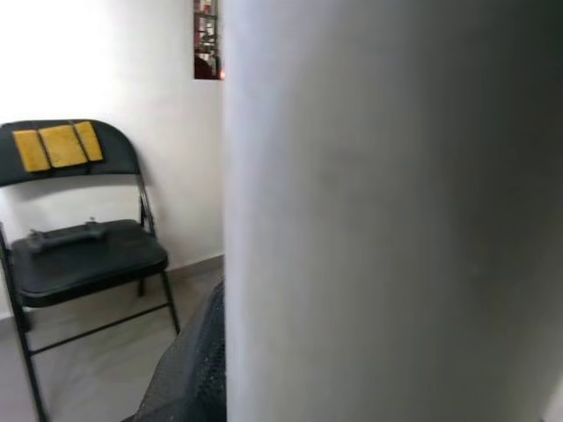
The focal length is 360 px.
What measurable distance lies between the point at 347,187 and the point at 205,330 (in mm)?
43

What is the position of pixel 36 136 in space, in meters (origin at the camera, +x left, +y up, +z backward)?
(0.718, 0.207, -1.035)

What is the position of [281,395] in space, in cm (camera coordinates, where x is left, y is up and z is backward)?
(0.0, -3.2, -6.0)

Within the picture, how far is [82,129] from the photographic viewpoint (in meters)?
1.104

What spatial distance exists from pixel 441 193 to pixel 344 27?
26 mm

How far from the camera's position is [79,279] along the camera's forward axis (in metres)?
0.942

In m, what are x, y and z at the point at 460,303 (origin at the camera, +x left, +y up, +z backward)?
(-0.027, -0.015, -0.054)

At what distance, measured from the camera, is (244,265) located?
0.193 feet

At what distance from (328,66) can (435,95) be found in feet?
0.048

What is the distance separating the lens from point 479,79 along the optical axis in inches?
1.82

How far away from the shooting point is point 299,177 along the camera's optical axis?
0.052 m

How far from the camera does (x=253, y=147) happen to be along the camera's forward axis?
0.053 meters

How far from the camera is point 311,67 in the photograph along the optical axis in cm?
4.8

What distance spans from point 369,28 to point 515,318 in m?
0.049

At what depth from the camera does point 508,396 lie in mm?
62

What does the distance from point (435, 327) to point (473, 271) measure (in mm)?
11

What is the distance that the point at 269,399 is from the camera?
0.061 metres

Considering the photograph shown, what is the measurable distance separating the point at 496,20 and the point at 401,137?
0.058 feet
